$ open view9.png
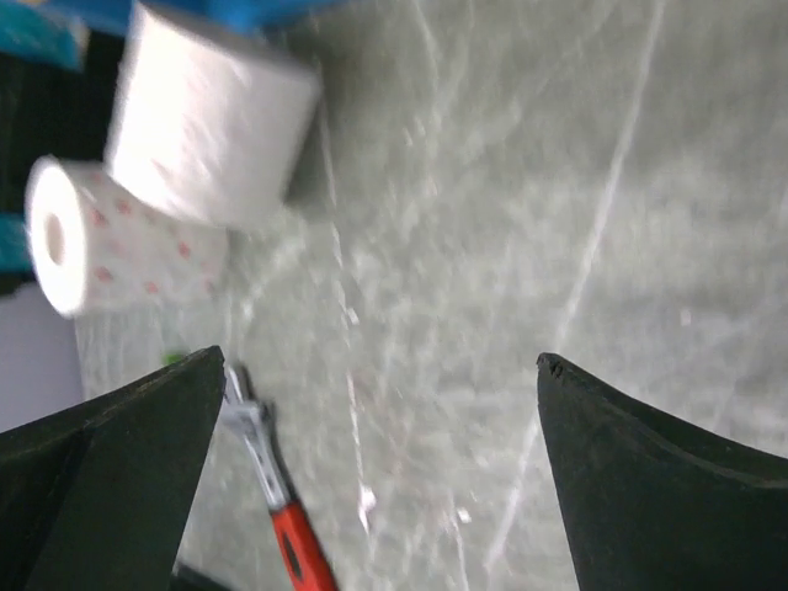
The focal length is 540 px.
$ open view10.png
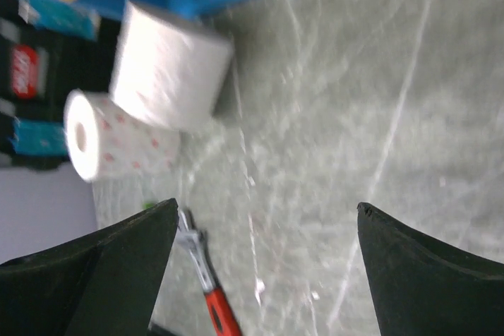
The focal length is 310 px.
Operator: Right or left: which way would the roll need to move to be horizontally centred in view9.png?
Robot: right
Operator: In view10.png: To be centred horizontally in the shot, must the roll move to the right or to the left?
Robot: right
